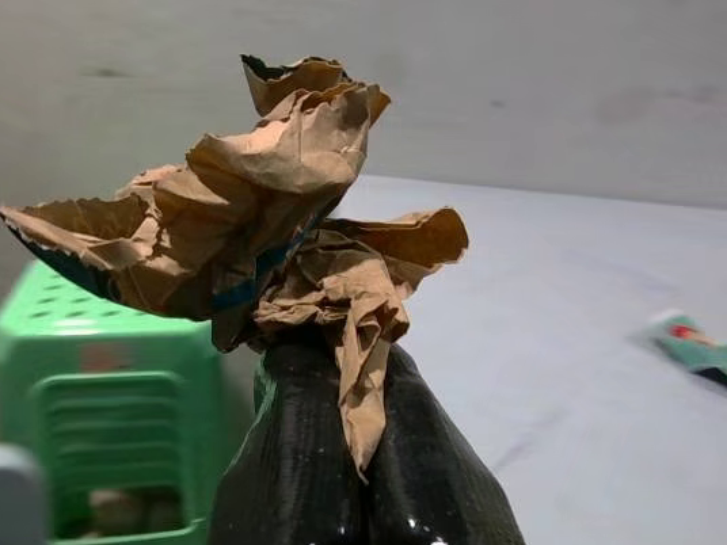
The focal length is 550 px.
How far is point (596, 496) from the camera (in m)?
0.223
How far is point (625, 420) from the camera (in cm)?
27.4
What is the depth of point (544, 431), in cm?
26.1
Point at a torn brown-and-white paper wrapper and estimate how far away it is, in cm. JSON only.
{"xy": [225, 239], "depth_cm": 9.6}
